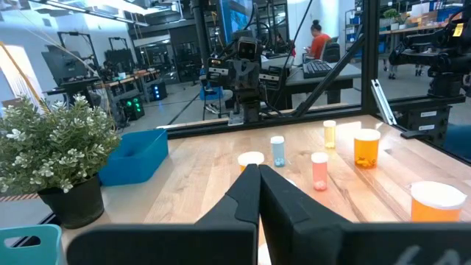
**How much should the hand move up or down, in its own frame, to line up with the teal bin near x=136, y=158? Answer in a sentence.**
You'd move 16 centimetres down.

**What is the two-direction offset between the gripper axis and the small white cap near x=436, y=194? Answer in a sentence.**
Translate 20 centimetres right and 9 centimetres down.

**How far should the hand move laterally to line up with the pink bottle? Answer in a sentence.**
It comes to 12 centimetres right.

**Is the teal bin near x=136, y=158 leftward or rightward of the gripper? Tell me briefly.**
left

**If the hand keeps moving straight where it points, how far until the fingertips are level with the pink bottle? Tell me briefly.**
Looks like 26 centimetres.

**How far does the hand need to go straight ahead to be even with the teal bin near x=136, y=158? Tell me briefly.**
35 centimetres from the fingertips.

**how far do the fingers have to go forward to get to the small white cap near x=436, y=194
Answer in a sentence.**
The small white cap near x=436, y=194 is 12 centimetres ahead.

